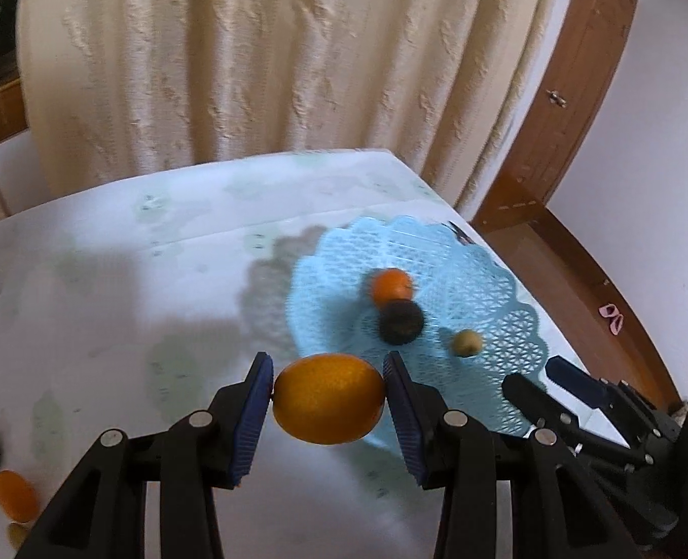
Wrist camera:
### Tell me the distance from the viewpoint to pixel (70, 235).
About 9.6in

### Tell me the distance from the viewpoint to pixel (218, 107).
About 16.8in

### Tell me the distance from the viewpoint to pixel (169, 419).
About 6.9in

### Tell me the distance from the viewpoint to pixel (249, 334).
About 9.2in

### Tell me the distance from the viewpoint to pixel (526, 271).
About 65.5in

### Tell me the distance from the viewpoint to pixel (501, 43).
About 21.5in

